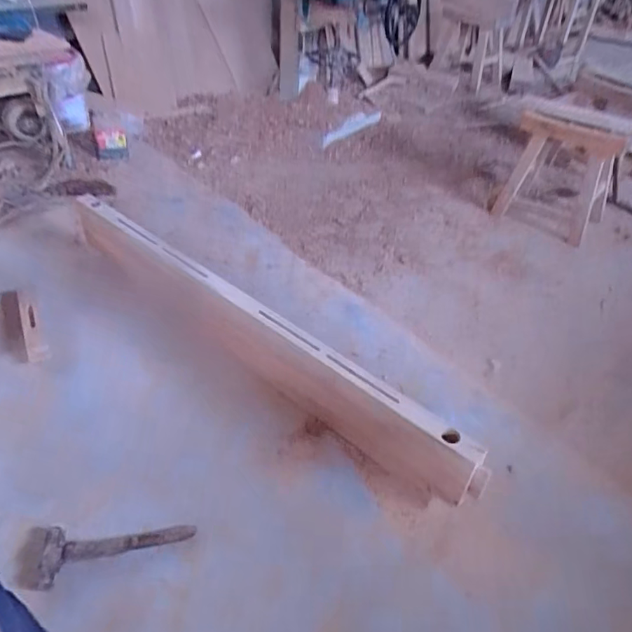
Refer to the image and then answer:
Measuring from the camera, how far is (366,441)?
54.22 inches

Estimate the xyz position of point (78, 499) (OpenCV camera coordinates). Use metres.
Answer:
(-0.588, 0.454, 1.288)

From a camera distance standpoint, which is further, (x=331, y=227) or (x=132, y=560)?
(x=331, y=227)

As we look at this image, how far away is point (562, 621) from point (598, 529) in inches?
9.37

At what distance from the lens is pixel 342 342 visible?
5.790 ft

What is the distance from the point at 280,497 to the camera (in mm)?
1304

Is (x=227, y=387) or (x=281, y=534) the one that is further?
(x=227, y=387)

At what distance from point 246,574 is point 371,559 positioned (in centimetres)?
28.8

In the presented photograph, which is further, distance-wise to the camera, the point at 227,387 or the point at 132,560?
the point at 227,387

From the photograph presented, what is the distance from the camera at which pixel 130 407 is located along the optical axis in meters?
1.60

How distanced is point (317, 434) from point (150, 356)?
0.65m

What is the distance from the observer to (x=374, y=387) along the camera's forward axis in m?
1.30

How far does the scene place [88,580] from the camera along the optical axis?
1.10 meters

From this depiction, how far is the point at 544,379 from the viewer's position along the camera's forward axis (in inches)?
73.75

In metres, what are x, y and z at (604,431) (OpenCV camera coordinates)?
(0.940, 0.379, 1.691)

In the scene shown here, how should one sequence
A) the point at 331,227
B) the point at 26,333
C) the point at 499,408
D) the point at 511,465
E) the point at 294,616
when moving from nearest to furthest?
the point at 294,616
the point at 511,465
the point at 499,408
the point at 26,333
the point at 331,227

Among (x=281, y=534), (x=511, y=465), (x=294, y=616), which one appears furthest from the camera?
(x=511, y=465)

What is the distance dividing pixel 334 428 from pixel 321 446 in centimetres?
6.1

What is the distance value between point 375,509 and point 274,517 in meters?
0.25

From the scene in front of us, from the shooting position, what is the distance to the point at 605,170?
2.23 m

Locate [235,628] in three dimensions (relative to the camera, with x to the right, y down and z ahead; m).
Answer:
(-0.169, 0.660, 1.092)

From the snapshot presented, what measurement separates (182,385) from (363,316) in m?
0.67

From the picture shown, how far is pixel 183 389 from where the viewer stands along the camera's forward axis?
1606 millimetres
